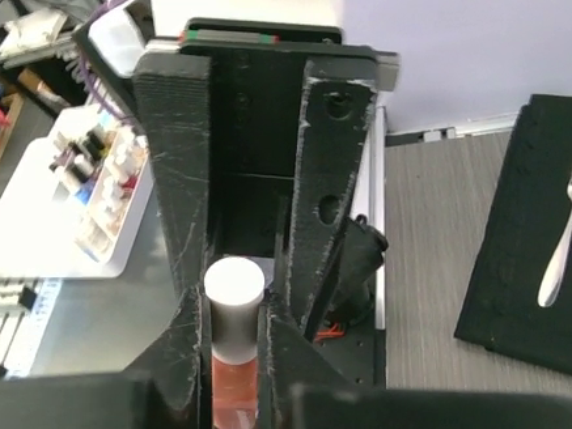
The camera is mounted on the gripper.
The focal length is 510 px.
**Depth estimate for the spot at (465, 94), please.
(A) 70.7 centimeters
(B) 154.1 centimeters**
(A) 70.7 centimeters

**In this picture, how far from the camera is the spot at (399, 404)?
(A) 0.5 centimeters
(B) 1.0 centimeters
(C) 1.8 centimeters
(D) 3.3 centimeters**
(D) 3.3 centimeters

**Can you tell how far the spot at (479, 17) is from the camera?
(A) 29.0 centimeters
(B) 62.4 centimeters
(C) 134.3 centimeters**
(B) 62.4 centimeters

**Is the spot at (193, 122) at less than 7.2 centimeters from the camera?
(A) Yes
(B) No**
(B) No

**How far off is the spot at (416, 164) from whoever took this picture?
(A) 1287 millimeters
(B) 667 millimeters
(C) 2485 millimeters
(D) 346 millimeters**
(B) 667 millimeters

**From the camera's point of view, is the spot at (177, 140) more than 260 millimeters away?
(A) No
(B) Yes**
(A) No

